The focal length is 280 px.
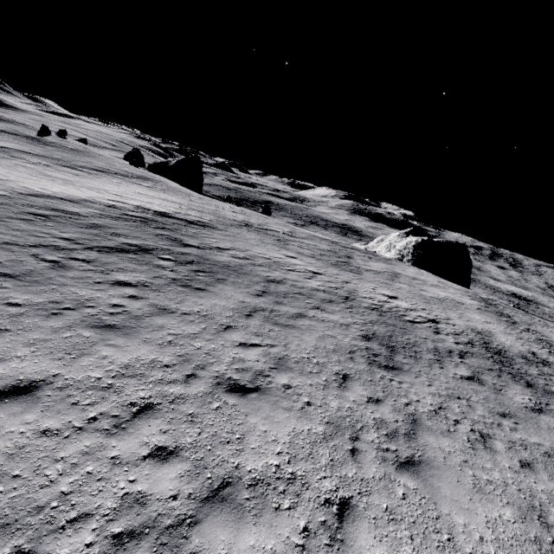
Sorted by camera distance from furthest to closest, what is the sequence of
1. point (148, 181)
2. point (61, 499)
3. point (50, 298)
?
point (148, 181) → point (50, 298) → point (61, 499)

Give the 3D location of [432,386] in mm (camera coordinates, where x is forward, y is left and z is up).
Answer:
(9836, -5517, -3888)

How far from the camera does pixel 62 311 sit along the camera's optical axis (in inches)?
299

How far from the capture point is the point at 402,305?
18.4 meters

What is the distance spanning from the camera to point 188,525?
13.1 ft

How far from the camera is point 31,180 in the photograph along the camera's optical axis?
19.3 meters

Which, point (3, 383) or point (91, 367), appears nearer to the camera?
point (3, 383)

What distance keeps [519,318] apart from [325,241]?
1993 cm

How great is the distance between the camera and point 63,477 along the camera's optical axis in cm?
408

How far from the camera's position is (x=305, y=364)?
8711 millimetres

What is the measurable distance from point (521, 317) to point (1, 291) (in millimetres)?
35433

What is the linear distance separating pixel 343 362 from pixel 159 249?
10.6 m

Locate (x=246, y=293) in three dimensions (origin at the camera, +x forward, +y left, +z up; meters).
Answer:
(12.47, 1.38, -0.76)

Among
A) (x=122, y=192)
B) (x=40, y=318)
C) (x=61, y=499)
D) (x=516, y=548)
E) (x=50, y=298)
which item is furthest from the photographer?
(x=122, y=192)

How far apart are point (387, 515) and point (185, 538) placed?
3514 mm

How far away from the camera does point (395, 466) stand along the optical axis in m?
6.07

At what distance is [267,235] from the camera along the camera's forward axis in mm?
26453

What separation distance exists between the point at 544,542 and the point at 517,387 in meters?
8.20

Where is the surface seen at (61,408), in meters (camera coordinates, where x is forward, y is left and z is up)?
(5.05, 3.94, -2.39)

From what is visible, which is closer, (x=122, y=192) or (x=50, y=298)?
(x=50, y=298)

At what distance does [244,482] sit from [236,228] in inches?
889

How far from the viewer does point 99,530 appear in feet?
12.0

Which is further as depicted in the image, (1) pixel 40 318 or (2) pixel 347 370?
(2) pixel 347 370
